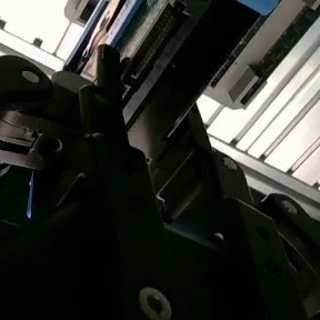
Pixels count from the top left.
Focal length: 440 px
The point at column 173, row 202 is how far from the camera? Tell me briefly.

About 131 mm.

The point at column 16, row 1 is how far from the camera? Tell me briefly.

About 396 mm.

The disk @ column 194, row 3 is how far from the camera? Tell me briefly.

About 124 mm.

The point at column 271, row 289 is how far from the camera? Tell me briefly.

About 86 mm.

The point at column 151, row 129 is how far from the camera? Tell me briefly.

About 141 mm.

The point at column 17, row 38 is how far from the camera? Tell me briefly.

About 416 mm.

